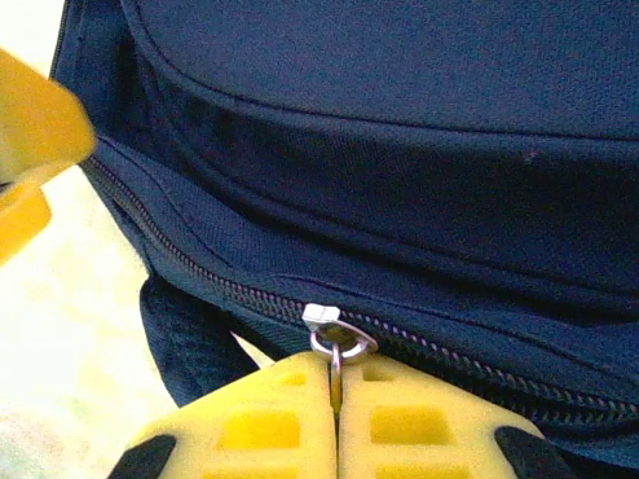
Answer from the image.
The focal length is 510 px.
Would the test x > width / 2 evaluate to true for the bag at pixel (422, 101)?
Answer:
yes
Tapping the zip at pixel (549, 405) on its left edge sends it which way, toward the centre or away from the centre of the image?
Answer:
away from the centre
